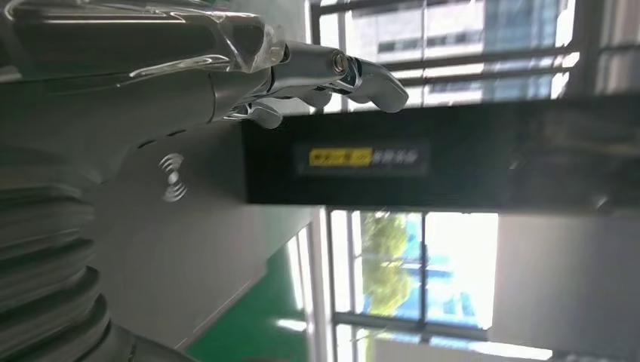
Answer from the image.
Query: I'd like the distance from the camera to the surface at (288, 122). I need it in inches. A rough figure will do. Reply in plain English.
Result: 18 inches from the camera.
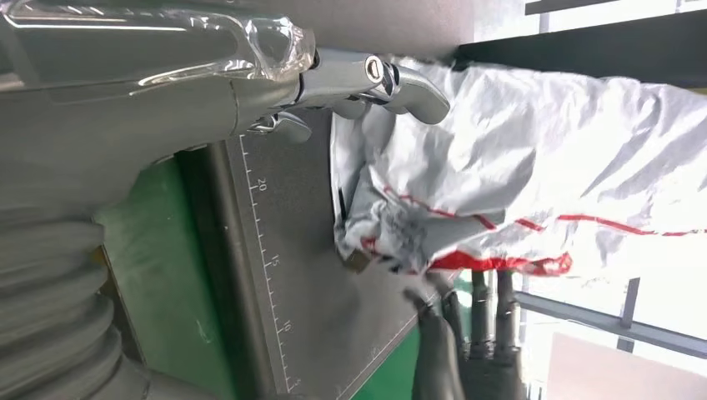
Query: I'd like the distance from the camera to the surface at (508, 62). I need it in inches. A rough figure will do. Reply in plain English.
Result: 13 inches from the camera.
